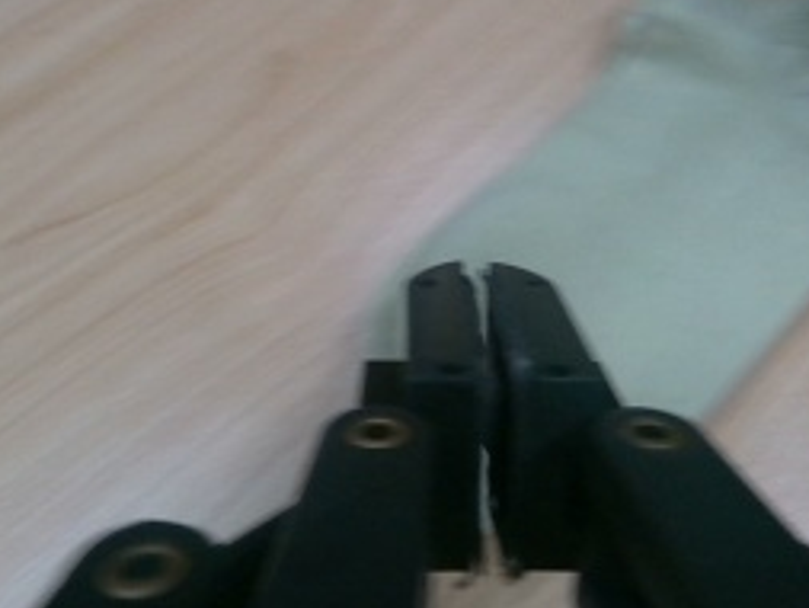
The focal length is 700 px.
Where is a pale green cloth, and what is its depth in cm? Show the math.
Location: (765, 123)
Edge pixels: (561, 124), (789, 326)
Size in pixels = sqrt((789 - 561)^2 + (326 - 124)^2) = 305 px
Physical size ≈ 8.0 cm
Distance = focal length * physical size / size in pixels = 700 * 8.0 / 305 = 18.4 cm
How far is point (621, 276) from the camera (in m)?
0.173
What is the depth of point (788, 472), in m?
0.151
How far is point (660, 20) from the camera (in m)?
0.208
